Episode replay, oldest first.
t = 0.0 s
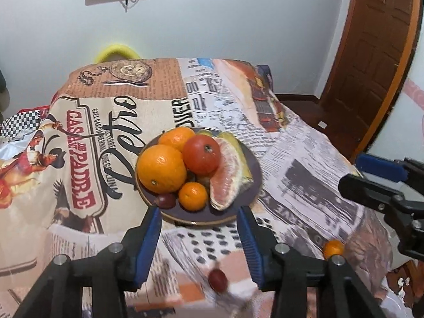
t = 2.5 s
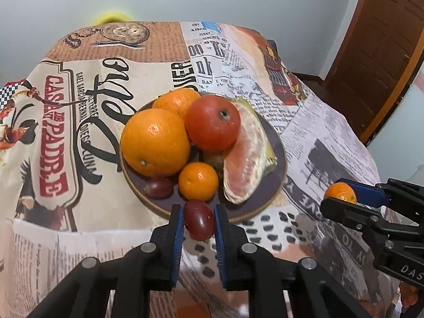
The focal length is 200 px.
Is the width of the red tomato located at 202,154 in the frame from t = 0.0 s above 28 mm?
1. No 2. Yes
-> 2
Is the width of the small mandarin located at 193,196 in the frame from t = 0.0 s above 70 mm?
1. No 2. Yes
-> 1
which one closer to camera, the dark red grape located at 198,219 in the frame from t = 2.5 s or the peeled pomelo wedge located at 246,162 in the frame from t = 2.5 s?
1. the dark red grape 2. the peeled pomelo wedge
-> 1
